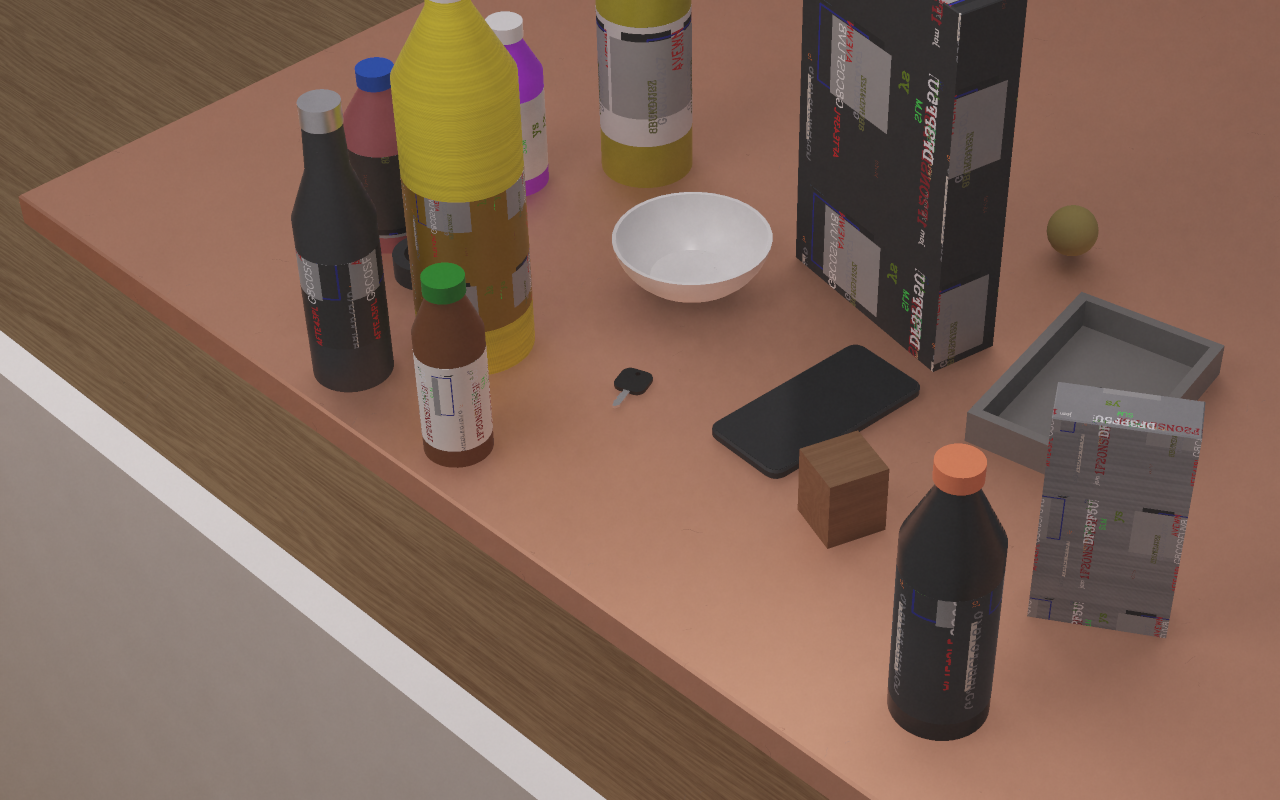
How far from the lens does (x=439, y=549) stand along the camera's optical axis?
8.812ft

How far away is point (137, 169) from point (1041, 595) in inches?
34.30

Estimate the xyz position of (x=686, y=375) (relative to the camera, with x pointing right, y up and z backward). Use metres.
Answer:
(0.034, 0.018, -1.648)

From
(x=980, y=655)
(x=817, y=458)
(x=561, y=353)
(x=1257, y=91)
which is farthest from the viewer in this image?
(x=1257, y=91)

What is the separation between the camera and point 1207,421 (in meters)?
1.59

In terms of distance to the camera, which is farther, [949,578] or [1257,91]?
[1257,91]

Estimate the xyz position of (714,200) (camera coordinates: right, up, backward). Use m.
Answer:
(0.059, 0.157, -1.759)

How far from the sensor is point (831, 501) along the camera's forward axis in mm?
1475

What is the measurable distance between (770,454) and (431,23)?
14.84 inches

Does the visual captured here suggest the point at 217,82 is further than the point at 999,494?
Yes

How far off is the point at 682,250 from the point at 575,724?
0.85 meters

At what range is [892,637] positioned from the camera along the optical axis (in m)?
1.35

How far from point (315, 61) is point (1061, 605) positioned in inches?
35.91

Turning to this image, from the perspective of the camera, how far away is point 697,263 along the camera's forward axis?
1749mm

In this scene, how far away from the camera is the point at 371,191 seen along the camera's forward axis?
5.704ft

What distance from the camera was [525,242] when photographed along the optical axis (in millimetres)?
1615

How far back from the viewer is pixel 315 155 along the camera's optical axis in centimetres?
152.8

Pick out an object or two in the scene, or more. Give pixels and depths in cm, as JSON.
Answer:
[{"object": "box", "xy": [1114, 508], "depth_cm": 137.3}]
